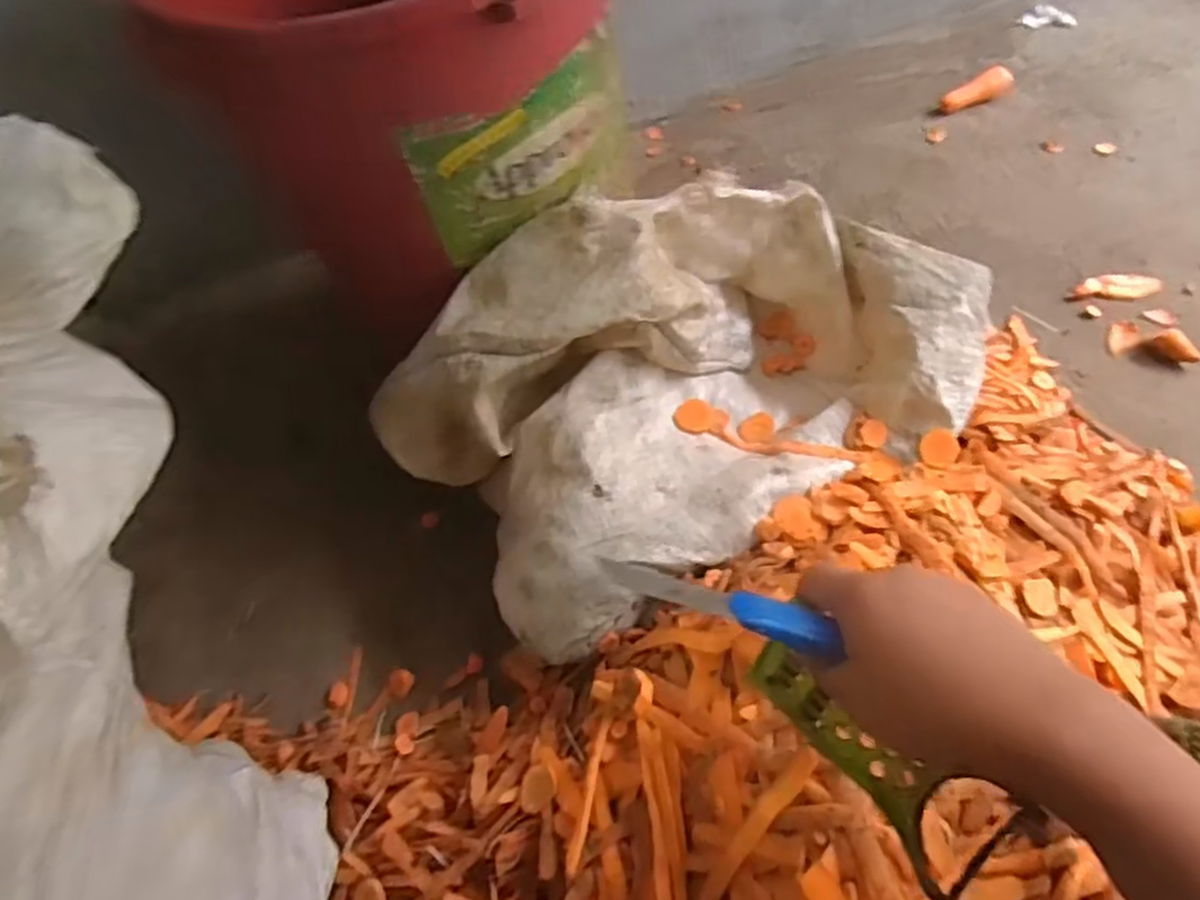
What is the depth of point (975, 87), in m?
1.254
